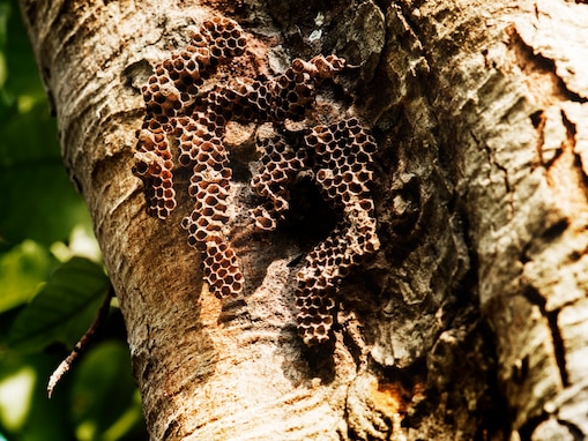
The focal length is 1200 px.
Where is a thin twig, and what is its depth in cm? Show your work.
Location: (81, 342)
Edges: (49, 398), (112, 288)
Span in pixels = sqrt((112 - 49)^2 + (398 - 288)^2) = 127 px
Physical span ≈ 6.0 cm
Distance from the camera = focal length * physical span / span in pixels = 1200 * 6.0 / 127 = 56.7 cm
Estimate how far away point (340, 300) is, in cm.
47.8
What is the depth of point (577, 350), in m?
0.41
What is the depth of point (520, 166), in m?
0.44
